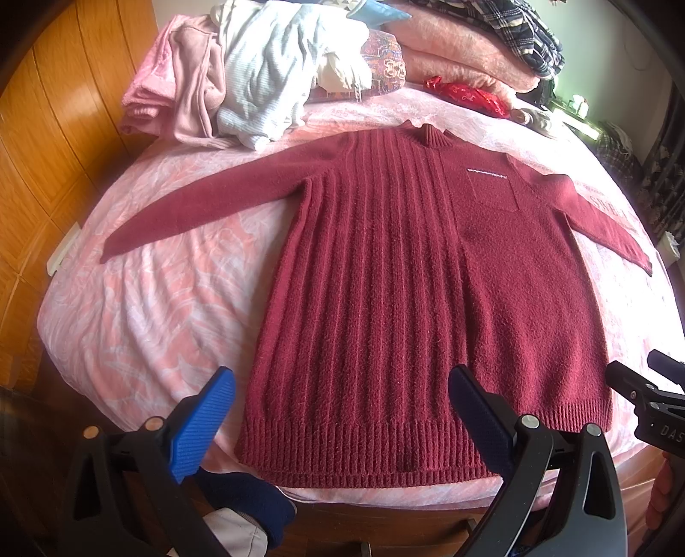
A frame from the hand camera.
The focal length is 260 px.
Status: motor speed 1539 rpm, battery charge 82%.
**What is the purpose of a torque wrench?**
A torque wrench is used to tighten fasteners to a specified torque.

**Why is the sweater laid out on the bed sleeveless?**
The sweater is not sleeveless; it has two long sleeves spread out to the sides.

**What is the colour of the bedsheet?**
Pale pink and white

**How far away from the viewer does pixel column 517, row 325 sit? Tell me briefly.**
About 0.266m.

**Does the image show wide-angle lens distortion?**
Yes, noticeable curved distortion

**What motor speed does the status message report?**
The reported motor speed is 1539 rpm.

